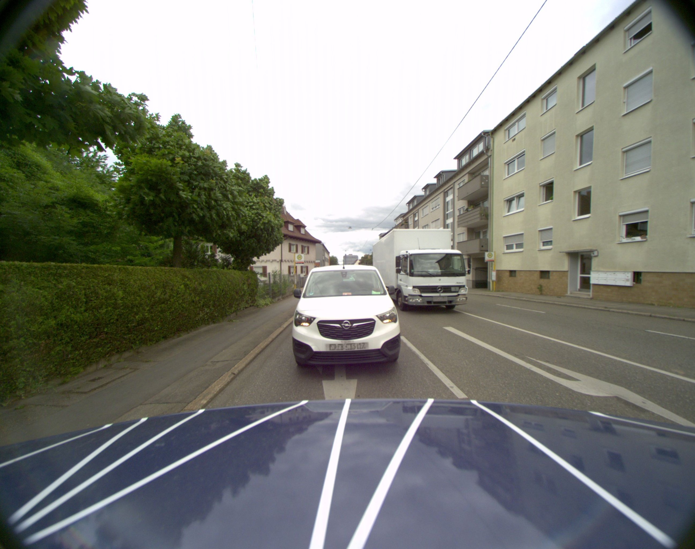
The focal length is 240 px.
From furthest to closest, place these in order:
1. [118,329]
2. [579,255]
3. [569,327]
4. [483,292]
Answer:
[483,292]
[579,255]
[569,327]
[118,329]

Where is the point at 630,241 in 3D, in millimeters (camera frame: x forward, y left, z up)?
(10946, -12624, 1615)

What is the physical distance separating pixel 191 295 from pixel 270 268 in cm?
2413

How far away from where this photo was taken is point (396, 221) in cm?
5848

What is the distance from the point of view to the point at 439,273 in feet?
32.2

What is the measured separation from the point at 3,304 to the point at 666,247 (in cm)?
1794

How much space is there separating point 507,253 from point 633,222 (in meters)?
8.20

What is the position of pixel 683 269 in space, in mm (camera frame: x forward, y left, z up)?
(9237, -12658, 292)

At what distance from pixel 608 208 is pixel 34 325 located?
62.2ft

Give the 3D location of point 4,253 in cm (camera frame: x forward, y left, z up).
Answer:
(809, 1143, 79)

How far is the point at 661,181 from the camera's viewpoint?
983cm

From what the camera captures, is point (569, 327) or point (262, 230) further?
point (262, 230)

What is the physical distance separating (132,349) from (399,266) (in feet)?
29.6

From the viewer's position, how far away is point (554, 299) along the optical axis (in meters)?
14.1

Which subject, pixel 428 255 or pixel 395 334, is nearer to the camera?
pixel 395 334

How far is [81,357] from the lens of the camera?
352cm

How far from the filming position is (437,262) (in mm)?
11109

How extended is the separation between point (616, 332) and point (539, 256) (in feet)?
36.5

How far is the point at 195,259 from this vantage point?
11026mm

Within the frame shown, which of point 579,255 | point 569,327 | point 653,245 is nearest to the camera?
point 569,327

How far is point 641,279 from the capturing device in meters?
10.6

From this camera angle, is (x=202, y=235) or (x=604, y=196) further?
(x=604, y=196)

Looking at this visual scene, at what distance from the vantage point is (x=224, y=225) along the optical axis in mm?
6411
